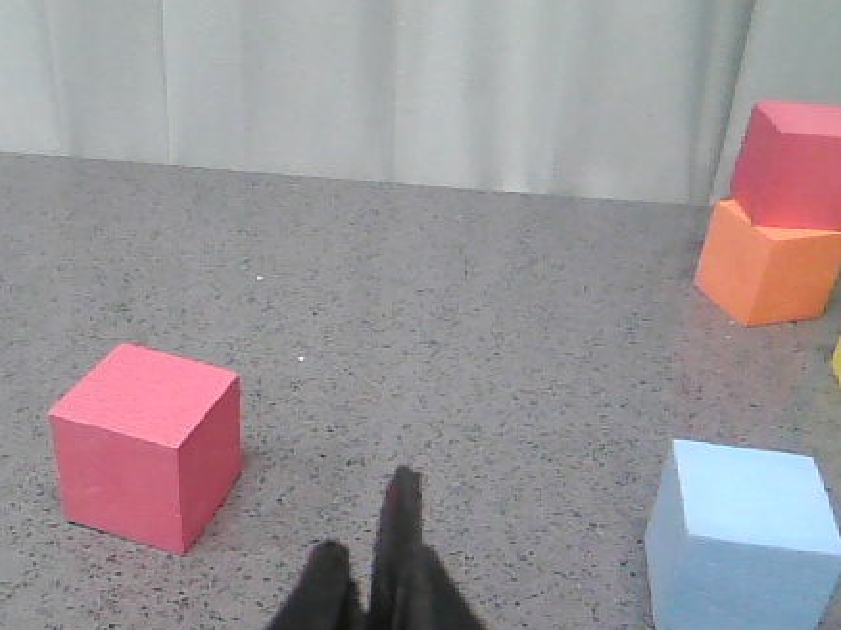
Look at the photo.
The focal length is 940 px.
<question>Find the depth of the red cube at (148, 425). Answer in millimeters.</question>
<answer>about 391mm</answer>
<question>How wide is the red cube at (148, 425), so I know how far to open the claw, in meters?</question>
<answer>about 0.093m</answer>
